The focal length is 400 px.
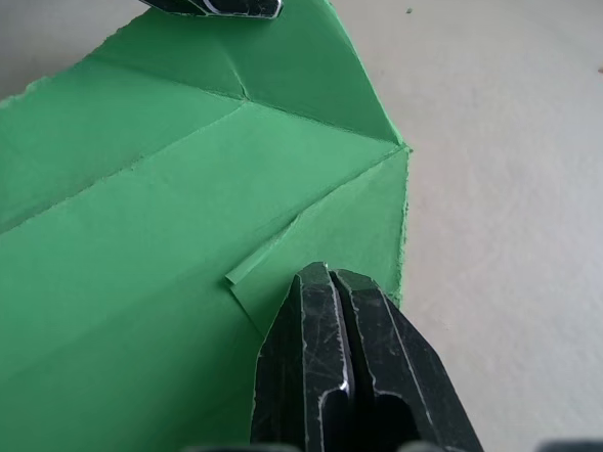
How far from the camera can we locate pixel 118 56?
13.8cm

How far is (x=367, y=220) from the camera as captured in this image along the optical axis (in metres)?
0.115

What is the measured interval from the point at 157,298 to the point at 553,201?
0.118 meters

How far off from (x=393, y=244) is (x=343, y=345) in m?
0.053

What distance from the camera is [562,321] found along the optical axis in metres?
0.104

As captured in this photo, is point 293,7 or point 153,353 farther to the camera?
point 293,7

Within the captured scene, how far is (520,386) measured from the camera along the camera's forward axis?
0.096m

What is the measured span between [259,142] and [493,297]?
8.2 centimetres

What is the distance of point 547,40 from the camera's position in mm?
156

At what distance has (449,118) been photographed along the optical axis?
0.448 feet

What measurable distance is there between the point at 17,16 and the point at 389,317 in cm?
19.8

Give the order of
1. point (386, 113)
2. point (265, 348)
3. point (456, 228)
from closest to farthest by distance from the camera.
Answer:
point (265, 348), point (456, 228), point (386, 113)

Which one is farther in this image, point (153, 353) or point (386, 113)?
point (386, 113)

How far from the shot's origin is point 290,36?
5.07 inches

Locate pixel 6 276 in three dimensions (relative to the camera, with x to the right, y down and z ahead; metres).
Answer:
(-0.078, 0.013, 0.105)

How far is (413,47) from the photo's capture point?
0.503 feet

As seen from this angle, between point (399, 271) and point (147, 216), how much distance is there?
0.237 feet

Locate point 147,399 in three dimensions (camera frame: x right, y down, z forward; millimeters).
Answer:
(-35, 40, 91)

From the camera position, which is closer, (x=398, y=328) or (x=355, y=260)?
(x=398, y=328)

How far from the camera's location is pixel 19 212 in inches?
4.49

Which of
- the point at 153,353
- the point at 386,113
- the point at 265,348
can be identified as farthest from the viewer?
the point at 386,113

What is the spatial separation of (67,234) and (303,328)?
0.081 m

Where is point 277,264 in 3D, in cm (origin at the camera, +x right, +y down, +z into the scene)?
(-0.6, 1.0, 10.7)
